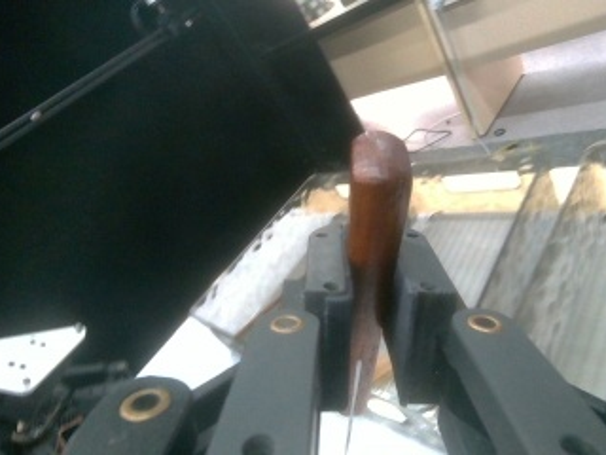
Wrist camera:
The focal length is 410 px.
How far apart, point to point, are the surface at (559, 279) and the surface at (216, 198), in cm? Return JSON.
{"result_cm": 117.9}
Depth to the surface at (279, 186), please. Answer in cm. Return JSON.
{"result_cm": 152.9}
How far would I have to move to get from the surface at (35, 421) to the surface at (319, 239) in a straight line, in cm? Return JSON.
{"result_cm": 30.8}
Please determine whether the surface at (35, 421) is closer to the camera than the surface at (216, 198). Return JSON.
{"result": true}
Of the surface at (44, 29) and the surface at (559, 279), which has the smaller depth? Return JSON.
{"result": "surface at (559, 279)"}
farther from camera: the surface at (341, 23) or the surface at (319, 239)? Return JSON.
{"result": "surface at (341, 23)"}
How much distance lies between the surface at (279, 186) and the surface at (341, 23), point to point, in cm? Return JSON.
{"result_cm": 62.6}
